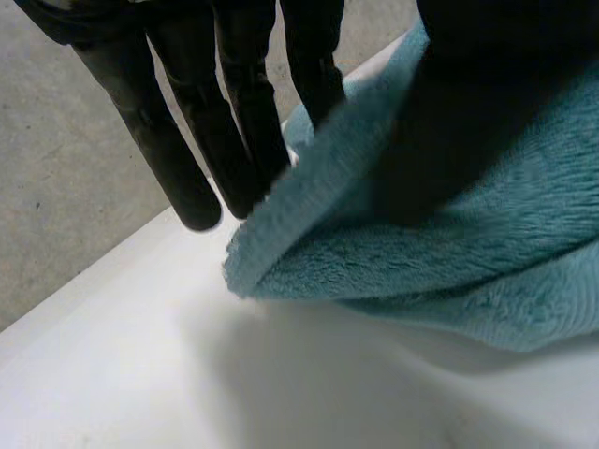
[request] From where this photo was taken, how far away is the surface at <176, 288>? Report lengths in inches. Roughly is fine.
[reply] 13in
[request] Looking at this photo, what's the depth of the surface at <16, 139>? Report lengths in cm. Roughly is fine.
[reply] 45cm
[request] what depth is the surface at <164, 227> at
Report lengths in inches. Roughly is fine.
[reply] 19in
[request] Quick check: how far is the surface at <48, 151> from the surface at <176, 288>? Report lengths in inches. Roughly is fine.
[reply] 11in
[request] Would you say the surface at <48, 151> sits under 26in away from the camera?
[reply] Yes
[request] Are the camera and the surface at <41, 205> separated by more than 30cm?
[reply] Yes
